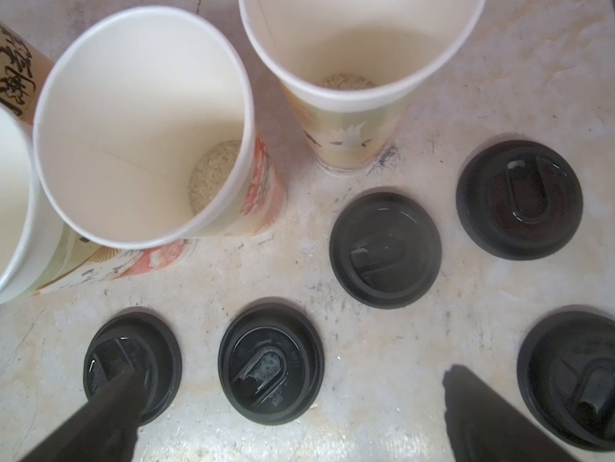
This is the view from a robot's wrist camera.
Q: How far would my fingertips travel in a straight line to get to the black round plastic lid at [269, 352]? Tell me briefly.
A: Close to 16.7 cm.
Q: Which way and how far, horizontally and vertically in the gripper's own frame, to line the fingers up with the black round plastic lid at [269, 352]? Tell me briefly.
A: Go 1.8 cm to the left and 11.5 cm down.
